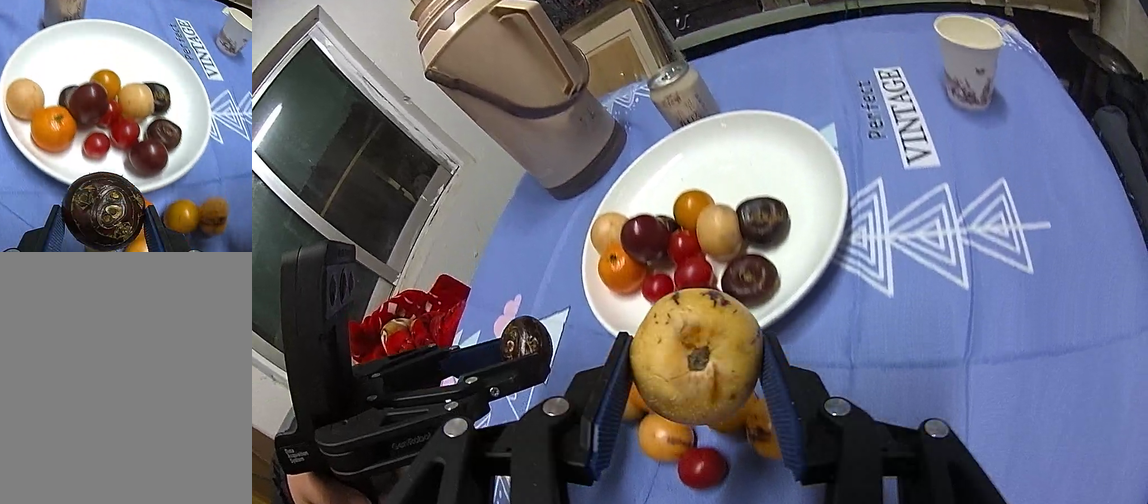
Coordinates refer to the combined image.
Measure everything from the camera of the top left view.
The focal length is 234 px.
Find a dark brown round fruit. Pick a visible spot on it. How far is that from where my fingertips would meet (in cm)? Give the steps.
Where the fingertips would meet: pixel (104, 213), depth ≈ 13.1 cm
Dark brown round fruit: pixel (103, 211), depth ≈ 10.8 cm
Ahead = object depth - fingertip depth = 10.8 - 13.1 = -2.3 cm
Right of the fingertips ≈ 0.0 cm
Down from the fingertips ≈ -0.7 cm
Total distance = sqrt(ahead^2 + right^2 + down^2) = sqrt((-2.3)^2 + 0.0^2 + (-0.7)^2) = 2.4 cm
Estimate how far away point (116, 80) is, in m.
0.262
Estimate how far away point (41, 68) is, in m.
0.285
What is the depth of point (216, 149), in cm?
29.7
